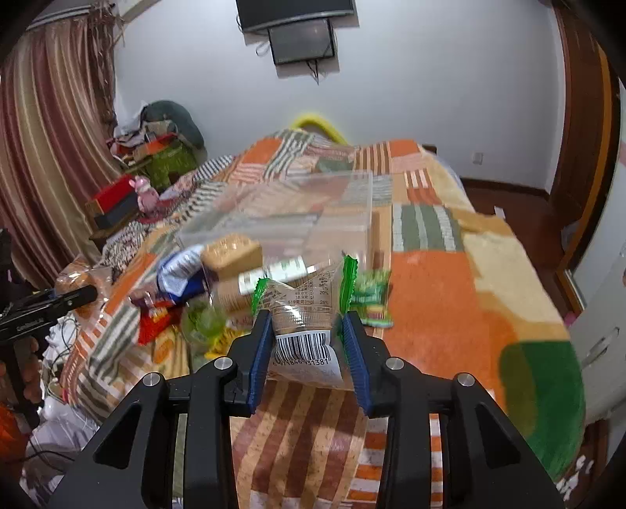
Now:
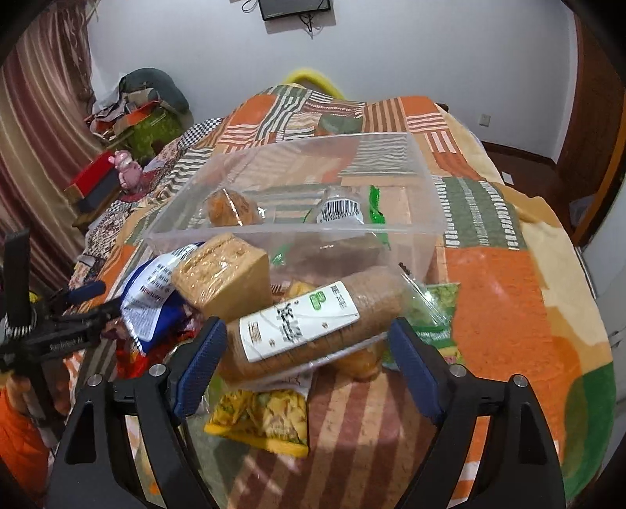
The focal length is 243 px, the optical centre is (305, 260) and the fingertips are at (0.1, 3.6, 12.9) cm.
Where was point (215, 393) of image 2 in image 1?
[218, 325]
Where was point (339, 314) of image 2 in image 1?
[296, 271]
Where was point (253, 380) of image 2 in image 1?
[243, 311]
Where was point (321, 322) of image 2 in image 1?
[285, 274]
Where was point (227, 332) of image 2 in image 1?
[232, 281]
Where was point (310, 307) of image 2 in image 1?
[280, 267]
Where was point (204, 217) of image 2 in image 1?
[221, 229]
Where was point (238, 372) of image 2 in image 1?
[234, 304]
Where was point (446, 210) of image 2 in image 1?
[399, 227]
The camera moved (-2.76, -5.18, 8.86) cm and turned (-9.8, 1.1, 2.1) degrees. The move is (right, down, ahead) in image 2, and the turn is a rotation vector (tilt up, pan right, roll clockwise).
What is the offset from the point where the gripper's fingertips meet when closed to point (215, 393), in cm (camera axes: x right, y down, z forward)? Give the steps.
Match in image 1: (218, 325)
Lens distortion: too large to triangulate
Estimated depth ≈ 14.0 cm
Right of the camera ≈ -6.2 cm
Down from the camera ≈ 9.1 cm
Offset = (right, down, depth) - fingertips = (-6.2, 9.1, 14.0) - (0.1, 3.6, 12.9) = (-6.3, 5.5, 1.1) cm
Would closing now pinch that exact spot? no
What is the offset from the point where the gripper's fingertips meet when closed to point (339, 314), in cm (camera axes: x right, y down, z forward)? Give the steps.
Match in image 1: (296, 271)
Lens distortion: small
Without the rotation = (296, 271) rotated by (9.8, -1.1, -2.1) degrees = (291, 230)
Parallax in y = 230 - 314 = -84 px
Pixels from centre = 230 - 260 = -30 px
Depth = (focal length · move down - pixels from centre · move ahead) / parallax = (243 · (-5.18) - (-30) · 8.86) / (-84) = (-1258.74 - (-265.8)) / (-84) = -992.94 / (-84) = 11.8 cm
Right of the camera = (x - centre x) · depth / focal length = (339 - 305) · 11.8 / 243 = 1.7 cm
Down from the camera = (y - centre y) · depth / focal length = (314 - 260) · 11.8 / 243 = 2.6 cm
Offset = (right, down, depth) - fingertips = (1.7, 2.6, 11.8) - (0.1, 3.6, 12.9) = (1.6, -1.0, -1.1) cm
Would closing now pinch that exact spot? maybe
